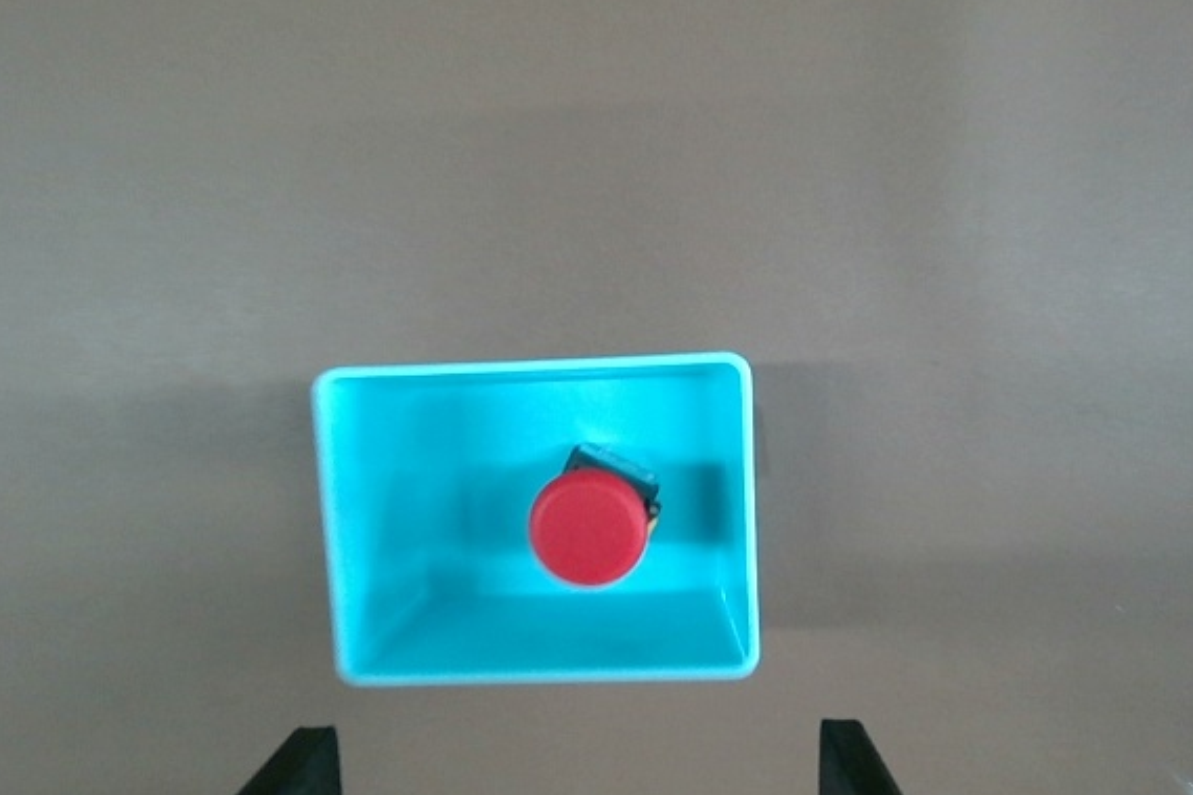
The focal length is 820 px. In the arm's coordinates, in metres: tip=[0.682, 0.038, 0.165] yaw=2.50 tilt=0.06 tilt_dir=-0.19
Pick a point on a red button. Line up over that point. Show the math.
Red button: at (586, 529)
Where the gripper would land: (622, 586)
Gap right in the picture ≈ -0.012 m
Gap up in the picture ≈ 0.019 m
Picture right, in the arm's axes = (cos(yaw), sin(yaw)) = (cos(2.50), sin(2.50)) = (-0.801, 0.598)
Picture up, in the arm's axes = (-sin(yaw), cos(yaw)) = (-0.598, -0.801)
Move = gap right × picture right + gap up × picture up = -0.012 × (-0.801, 0.598) + 0.019 × (-0.598, -0.801) = (-0.002, -0.022) m
Goal = tip + move = (0.682, 0.038) + (-0.002, -0.022) = (0.680, 0.016) m
Distance to move = √((-0.002)² + (-0.022)²) = 0.022 m
Already lined up (within 0.02 m)? 0.022 ≥ 0.02, so no
